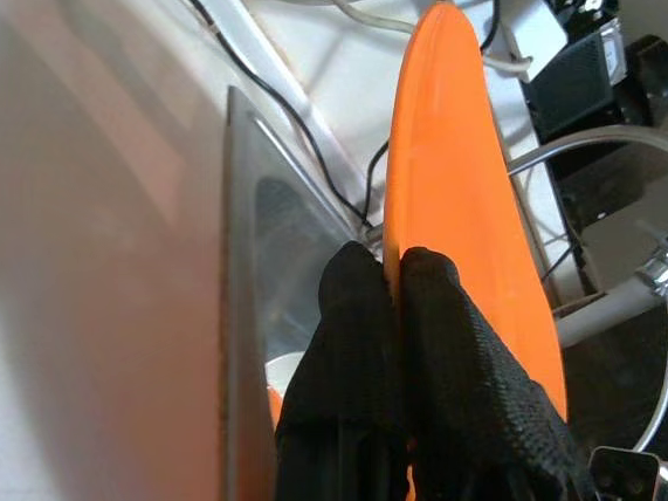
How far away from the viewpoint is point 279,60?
47.0 centimetres

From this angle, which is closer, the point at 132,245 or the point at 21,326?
the point at 21,326

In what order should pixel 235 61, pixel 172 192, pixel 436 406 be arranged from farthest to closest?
pixel 235 61 > pixel 172 192 > pixel 436 406

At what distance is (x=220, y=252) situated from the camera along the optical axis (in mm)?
248

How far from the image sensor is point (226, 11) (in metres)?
0.42

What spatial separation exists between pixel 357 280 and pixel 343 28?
1.452ft

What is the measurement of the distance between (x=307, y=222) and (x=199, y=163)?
0.20 meters

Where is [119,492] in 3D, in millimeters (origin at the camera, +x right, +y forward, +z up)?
(-59, 132, -66)

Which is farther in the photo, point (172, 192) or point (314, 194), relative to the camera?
point (314, 194)

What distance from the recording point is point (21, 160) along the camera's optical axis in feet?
0.53

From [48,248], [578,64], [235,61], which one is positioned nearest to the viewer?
[48,248]

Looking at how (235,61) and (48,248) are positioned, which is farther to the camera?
(235,61)

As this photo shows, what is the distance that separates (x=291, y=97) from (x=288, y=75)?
23mm

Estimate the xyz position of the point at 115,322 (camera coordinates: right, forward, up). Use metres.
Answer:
(-0.074, 0.162, -0.025)

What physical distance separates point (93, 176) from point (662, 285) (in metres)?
0.44

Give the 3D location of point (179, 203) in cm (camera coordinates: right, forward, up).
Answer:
(-7.8, 24.0, 2.4)

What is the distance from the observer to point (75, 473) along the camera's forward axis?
124mm

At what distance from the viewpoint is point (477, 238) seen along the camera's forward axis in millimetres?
210

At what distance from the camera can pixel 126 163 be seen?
0.22 metres

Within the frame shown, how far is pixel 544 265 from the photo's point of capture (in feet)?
2.31

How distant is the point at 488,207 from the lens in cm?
21.7

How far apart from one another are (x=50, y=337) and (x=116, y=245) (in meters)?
0.05

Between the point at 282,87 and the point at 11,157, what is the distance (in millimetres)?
356
